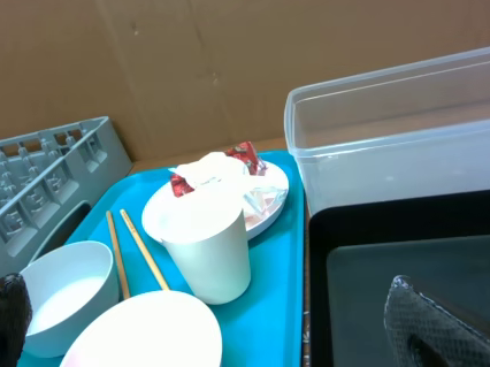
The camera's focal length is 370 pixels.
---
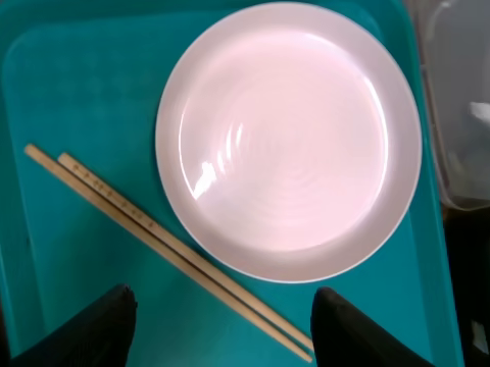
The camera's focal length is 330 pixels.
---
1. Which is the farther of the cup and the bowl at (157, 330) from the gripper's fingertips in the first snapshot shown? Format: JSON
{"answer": "bowl"}
